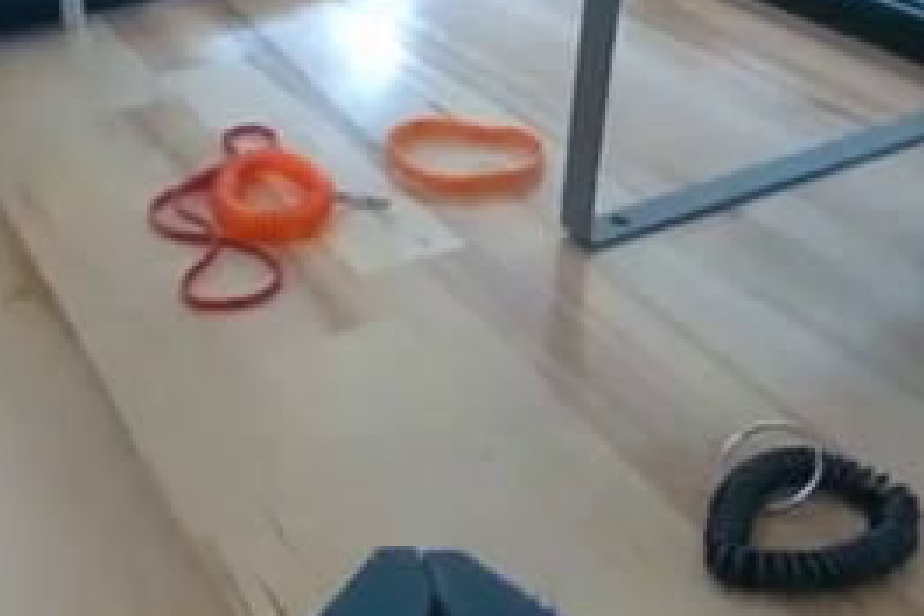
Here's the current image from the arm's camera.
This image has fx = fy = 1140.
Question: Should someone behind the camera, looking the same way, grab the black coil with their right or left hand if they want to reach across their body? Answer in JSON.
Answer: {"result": "left"}

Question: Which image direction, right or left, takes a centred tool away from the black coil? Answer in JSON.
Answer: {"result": "left"}

